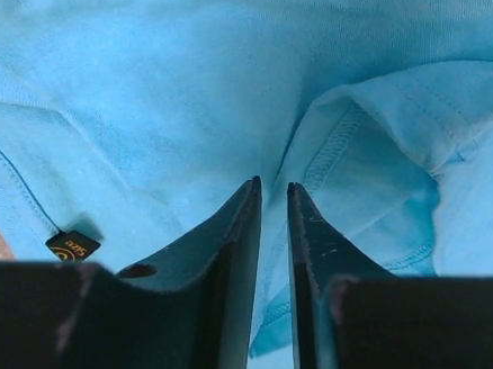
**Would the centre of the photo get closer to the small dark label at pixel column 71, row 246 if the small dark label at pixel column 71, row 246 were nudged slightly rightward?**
Yes.

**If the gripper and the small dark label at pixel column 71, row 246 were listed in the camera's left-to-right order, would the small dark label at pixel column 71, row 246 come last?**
No.

